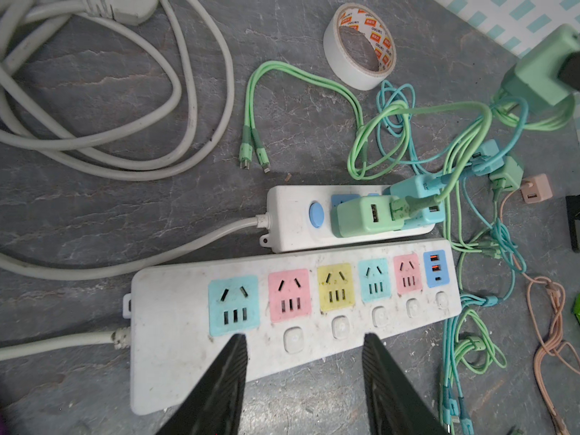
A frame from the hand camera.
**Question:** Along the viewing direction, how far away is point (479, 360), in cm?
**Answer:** 29.2

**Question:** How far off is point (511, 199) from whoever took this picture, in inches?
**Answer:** 14.8

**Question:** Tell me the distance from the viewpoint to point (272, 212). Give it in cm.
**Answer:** 20.3

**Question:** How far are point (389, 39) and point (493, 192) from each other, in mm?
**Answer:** 263

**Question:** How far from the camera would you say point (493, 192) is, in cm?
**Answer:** 35.8

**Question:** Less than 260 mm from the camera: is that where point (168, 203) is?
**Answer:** yes

